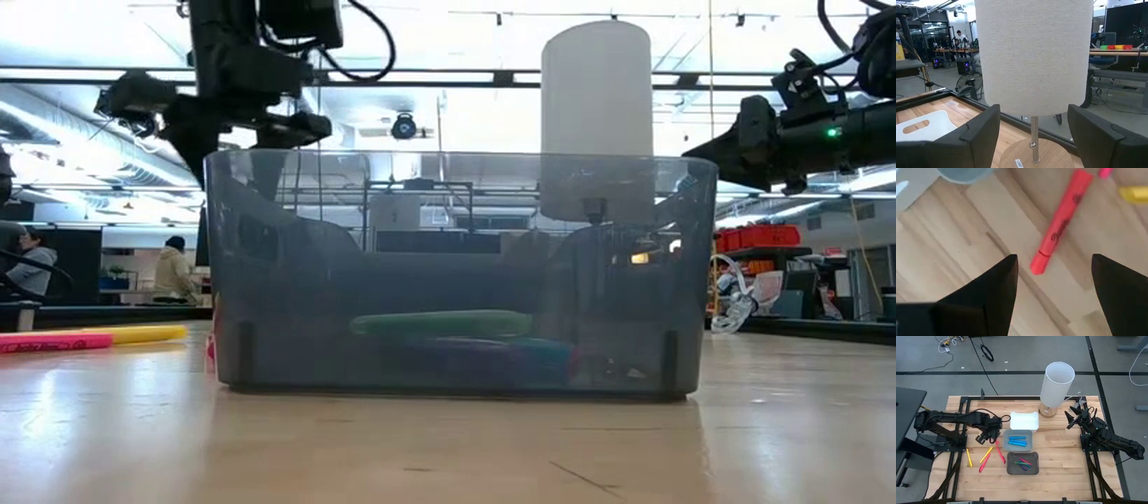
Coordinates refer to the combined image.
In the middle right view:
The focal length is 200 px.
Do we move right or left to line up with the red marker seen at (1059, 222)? right
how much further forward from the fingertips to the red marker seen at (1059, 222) 9.3 centimetres
